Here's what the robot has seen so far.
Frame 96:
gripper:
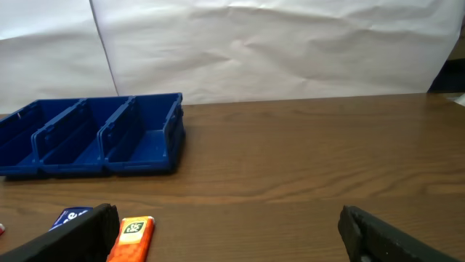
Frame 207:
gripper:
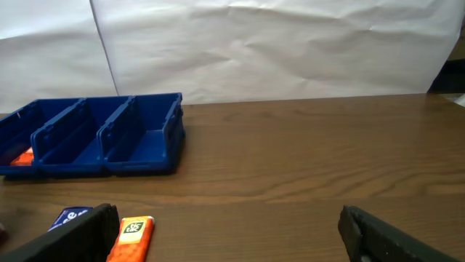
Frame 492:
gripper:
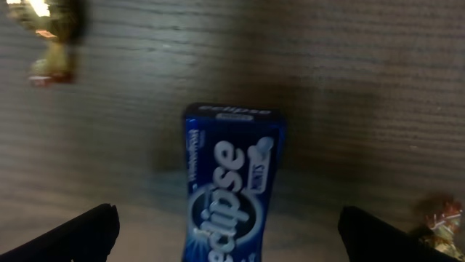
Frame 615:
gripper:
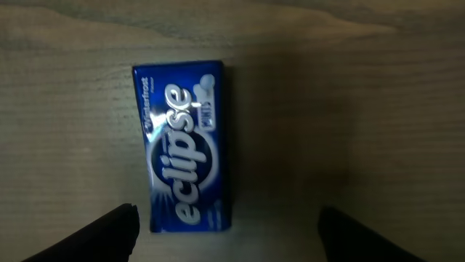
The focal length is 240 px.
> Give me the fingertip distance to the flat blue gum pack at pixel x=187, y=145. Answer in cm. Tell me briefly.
3.2 centimeters away.
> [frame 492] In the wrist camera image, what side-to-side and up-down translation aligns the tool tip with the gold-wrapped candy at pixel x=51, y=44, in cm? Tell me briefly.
Translate 7.5 centimeters left and 6.0 centimeters up.
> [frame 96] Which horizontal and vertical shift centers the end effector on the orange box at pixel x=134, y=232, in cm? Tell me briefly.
That's 11.1 centimeters left and 15.2 centimeters down.
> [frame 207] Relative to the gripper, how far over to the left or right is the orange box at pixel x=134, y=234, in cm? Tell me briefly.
For the orange box at pixel x=134, y=234: 11.1 centimeters left.
